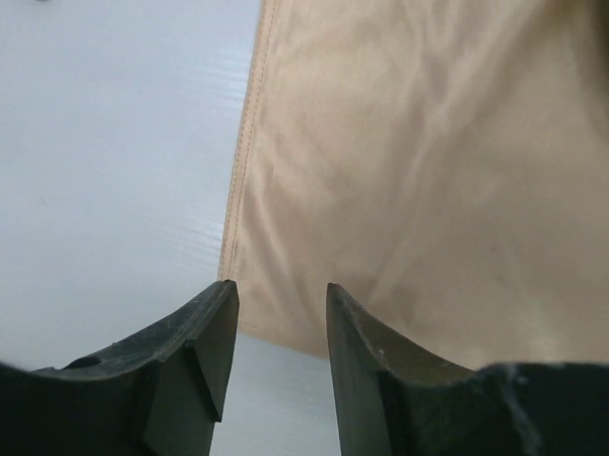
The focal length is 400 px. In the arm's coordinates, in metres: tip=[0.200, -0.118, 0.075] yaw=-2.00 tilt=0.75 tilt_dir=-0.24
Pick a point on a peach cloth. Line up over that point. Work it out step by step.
Peach cloth: pixel (422, 168)
Where the gripper would land: (303, 257)
Error right in the image ≈ 0.058 m
Error up in the image ≈ 0.047 m
Image right, in the arm's axes = (cos(yaw), sin(yaw)) = (cos(-2.00), sin(-2.00)) = (-0.416, -0.909)
Image up, in the arm's axes = (-sin(yaw), cos(yaw)) = (0.909, -0.416)
Move = error right × image right + error up × image up = 0.058 × (-0.416, -0.909) + 0.047 × (0.909, -0.416) = (0.019, -0.072) m
New position = tip + move = (0.200, -0.118) + (0.019, -0.072) = (0.219, -0.190) m
Distance to move = √(0.019² + (-0.072)²) = 0.074 m
Already lined up (within 0.02 m)? 0.074 ≥ 0.02, so no
